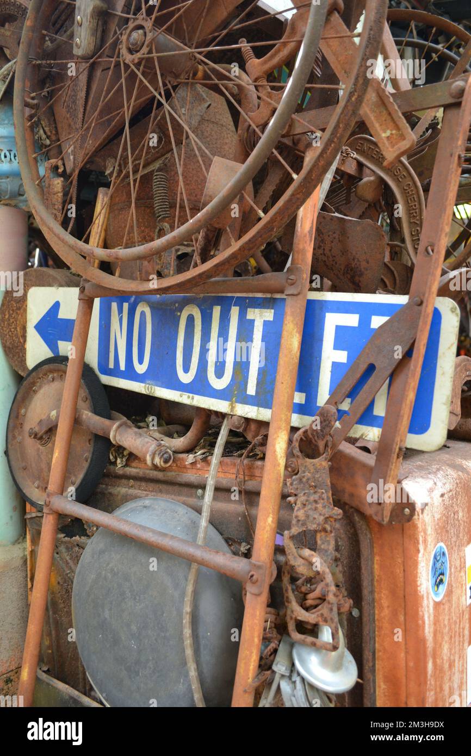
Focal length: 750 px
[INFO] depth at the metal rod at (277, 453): 1186 millimeters
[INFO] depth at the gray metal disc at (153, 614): 1316 millimeters
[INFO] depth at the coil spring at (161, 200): 1628 millimeters
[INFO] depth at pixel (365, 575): 1266 millimeters
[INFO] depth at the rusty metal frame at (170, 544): 1261 millimeters
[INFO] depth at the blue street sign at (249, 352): 1341 millimeters
